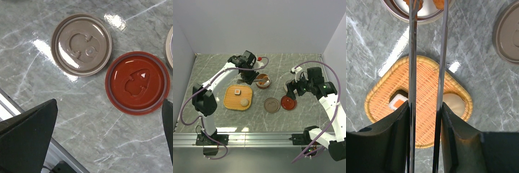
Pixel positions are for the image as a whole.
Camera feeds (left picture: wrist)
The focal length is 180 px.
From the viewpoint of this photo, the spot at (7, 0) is 38.9 centimeters away.
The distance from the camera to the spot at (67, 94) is 37.8 centimeters.
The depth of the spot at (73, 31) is 35.2 centimeters.
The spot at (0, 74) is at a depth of 41.0 centimeters.
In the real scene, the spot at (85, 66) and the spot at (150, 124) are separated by 16.8 centimeters, point to point.
